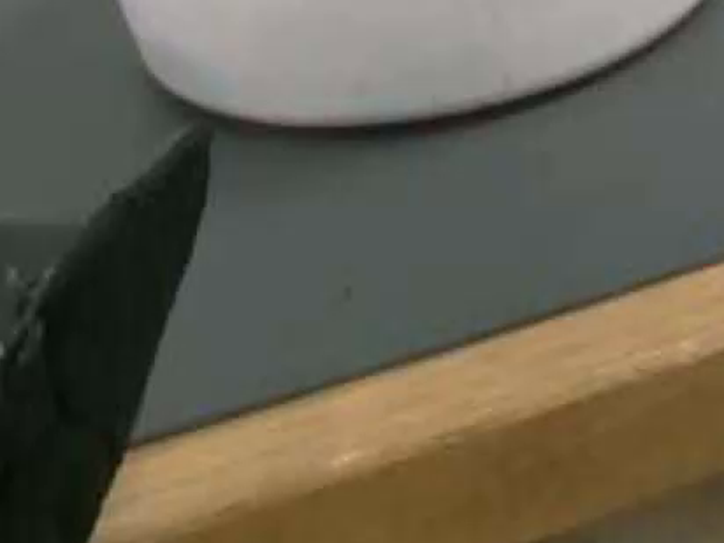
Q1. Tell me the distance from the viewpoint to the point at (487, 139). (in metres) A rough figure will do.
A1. 0.20 m, roughly.

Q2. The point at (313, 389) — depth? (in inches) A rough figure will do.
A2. Depth: 6 in.

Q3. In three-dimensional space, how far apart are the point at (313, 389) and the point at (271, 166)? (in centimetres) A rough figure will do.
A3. They're about 7 cm apart.

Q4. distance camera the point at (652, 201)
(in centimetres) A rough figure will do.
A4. I'd estimate 17 cm.

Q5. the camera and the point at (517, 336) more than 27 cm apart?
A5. no

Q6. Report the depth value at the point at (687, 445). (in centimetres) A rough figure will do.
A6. 15 cm, roughly.

